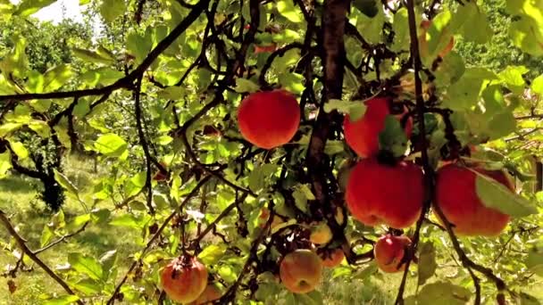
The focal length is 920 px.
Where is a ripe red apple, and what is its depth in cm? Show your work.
Location: (385, 193)
Edges: (346, 189), (422, 197)
Size in the image = sqrt((422 - 346)^2 + (197 - 189)^2) = 76 px
Physical size ≈ 7.5 cm
Depth = focal length * physical size / size in the image = 920 * 7.5 / 76 = 90.8 cm
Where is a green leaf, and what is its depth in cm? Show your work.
Location: (501, 197)
Edges: (470, 169), (536, 213)
Size in the image = sqrt((536 - 470)^2 + (213 - 169)^2) = 79 px
Physical size ≈ 6.7 cm
Depth = focal length * physical size / size in the image = 920 * 6.7 / 79 = 78.0 cm
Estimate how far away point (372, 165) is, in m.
0.910
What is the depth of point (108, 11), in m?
1.050
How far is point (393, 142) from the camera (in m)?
0.875
